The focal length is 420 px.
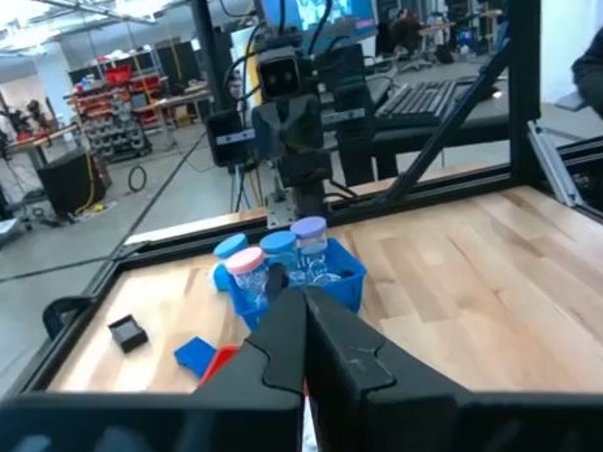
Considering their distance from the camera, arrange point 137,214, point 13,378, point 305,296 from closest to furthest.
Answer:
point 305,296, point 13,378, point 137,214

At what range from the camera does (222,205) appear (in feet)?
11.614

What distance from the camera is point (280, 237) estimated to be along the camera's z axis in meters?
0.496

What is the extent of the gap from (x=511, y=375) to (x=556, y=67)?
379.7 cm

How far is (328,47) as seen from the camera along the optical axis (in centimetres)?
119.4

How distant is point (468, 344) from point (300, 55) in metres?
0.354

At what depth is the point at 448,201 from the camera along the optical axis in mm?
740

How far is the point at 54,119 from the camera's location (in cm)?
477.2

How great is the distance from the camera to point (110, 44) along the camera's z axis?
4826mm

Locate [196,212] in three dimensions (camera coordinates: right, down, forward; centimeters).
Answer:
(-89.9, -11.0, 351.3)

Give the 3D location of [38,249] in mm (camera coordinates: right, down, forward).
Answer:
(-2304, 205, 3482)

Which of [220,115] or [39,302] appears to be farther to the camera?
[39,302]

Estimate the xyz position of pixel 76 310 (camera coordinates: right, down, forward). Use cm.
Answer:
(-33.9, 12.7, 60.3)

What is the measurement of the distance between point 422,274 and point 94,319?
47.3cm

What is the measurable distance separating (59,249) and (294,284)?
3556mm

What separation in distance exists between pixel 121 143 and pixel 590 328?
18.213 feet

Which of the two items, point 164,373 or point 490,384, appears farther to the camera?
point 164,373

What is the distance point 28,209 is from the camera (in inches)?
169.20

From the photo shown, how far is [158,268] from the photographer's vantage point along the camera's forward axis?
72.3 centimetres

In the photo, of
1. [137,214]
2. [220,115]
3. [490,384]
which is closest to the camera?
[490,384]

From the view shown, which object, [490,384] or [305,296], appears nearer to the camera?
[305,296]

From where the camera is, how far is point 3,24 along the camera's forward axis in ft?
14.251

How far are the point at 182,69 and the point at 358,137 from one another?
521.0cm
